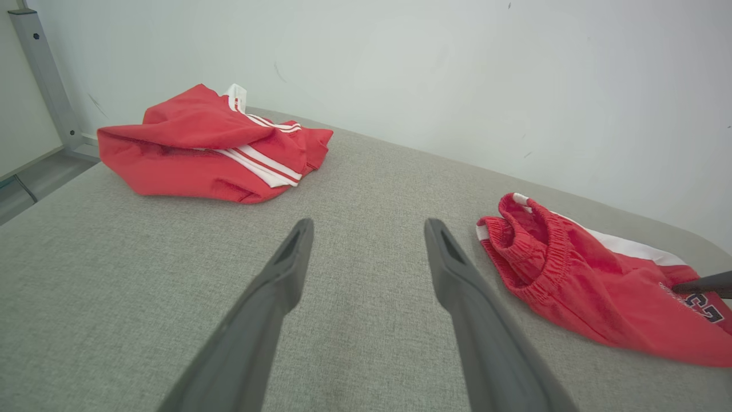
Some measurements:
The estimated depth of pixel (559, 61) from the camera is 50.2 centimeters.
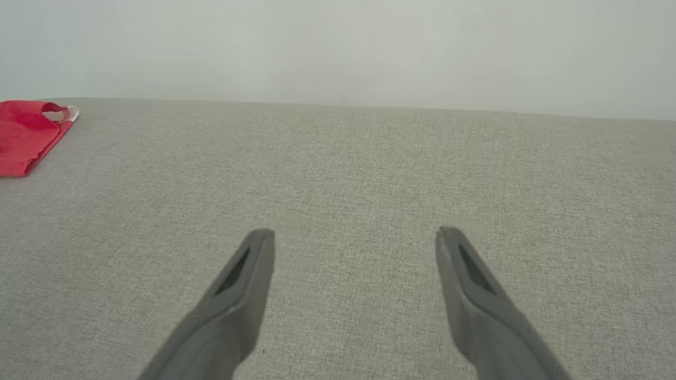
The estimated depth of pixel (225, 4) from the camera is 54.8 centimeters.
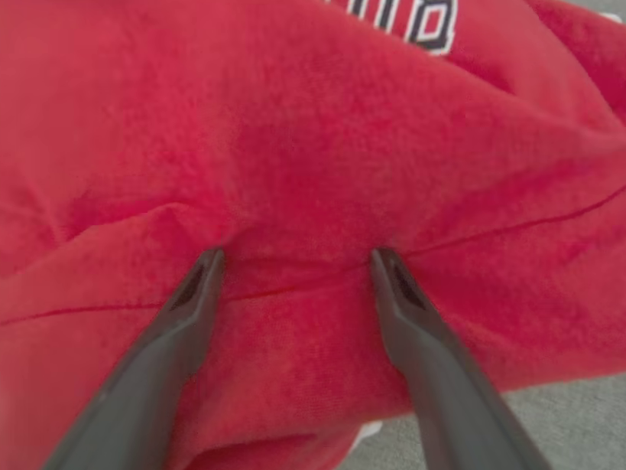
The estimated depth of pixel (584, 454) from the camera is 11.0 centimeters.
